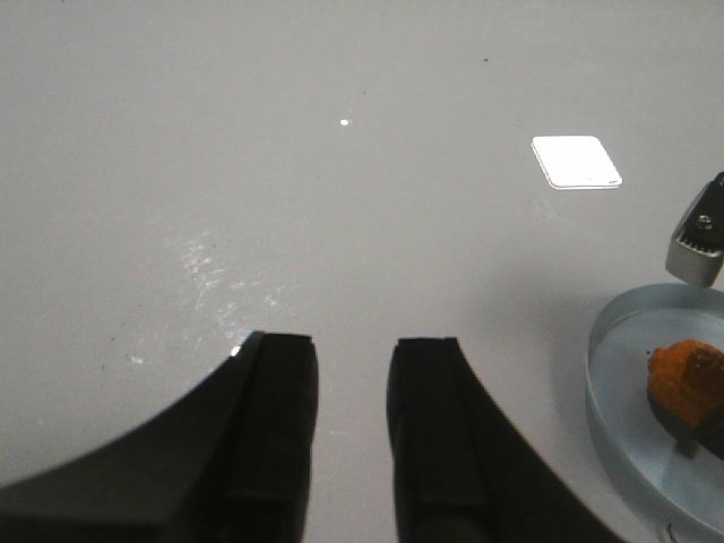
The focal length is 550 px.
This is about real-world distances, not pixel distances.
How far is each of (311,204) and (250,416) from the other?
0.389 metres

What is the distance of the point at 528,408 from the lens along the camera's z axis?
0.363 meters

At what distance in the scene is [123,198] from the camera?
17.99 inches

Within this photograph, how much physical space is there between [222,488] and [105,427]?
301 mm

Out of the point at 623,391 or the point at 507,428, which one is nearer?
the point at 507,428

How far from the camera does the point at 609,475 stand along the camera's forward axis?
0.338 meters

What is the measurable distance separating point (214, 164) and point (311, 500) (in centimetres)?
29.9

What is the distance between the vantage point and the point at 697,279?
27.9 centimetres

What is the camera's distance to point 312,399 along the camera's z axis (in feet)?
0.321

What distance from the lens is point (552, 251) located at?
1.503ft

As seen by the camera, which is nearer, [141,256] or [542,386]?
[542,386]

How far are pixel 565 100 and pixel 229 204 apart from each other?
38.7cm

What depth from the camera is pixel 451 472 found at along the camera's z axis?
2.96 inches

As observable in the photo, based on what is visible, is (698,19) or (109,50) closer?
(109,50)

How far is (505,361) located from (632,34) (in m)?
0.557

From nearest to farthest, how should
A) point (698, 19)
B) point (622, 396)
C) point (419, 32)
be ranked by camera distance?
point (622, 396) < point (419, 32) < point (698, 19)

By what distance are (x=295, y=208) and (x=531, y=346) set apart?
0.707ft

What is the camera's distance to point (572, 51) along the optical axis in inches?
27.03

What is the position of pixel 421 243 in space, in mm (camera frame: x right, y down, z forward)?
(48, -2, 452)

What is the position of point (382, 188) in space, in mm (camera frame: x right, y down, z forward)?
(18, -52, 492)

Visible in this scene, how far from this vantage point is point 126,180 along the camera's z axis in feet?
1.545

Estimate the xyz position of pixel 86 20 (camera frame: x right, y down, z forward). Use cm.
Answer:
(-31.5, -25.7, 63.7)

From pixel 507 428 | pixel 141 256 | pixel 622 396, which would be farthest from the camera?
pixel 141 256
